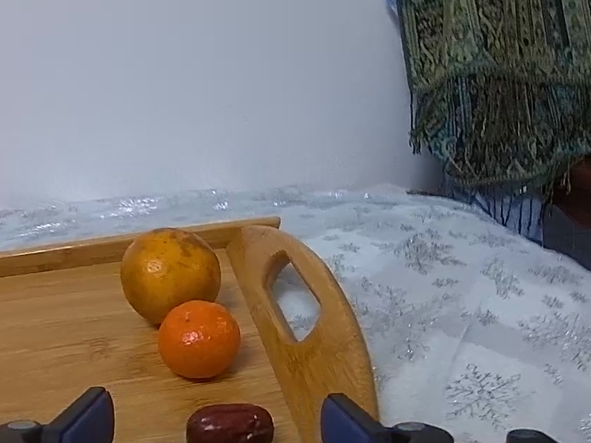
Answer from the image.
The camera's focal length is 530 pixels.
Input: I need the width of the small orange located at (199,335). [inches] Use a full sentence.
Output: Measured across, the small orange located at (199,335) comes to 1.4 inches.
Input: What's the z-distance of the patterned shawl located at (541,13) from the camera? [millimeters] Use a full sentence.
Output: Looking through the camera, the patterned shawl located at (541,13) is about 565 millimeters away.
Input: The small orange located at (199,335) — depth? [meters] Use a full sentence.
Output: The estimated depth of the small orange located at (199,335) from the camera is 0.223 meters.
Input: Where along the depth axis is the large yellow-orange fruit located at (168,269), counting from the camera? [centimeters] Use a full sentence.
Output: From where the picture was taken, the large yellow-orange fruit located at (168,269) is about 25.8 centimeters away.
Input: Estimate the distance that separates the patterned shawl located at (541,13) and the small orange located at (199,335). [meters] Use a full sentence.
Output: The segment joining the patterned shawl located at (541,13) and the small orange located at (199,335) has a length of 0.686 meters.
